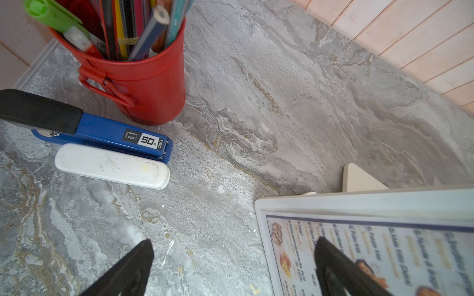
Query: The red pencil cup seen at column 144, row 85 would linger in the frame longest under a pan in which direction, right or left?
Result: Left
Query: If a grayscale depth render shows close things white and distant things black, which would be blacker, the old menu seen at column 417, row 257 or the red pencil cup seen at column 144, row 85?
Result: The red pencil cup
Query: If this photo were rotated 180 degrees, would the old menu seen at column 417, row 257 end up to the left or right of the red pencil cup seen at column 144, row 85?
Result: Left
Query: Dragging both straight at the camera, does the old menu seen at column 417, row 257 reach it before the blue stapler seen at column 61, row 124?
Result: Yes
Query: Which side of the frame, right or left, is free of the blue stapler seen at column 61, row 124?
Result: Right
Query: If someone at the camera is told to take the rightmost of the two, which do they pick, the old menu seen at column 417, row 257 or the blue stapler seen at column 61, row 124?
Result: The old menu
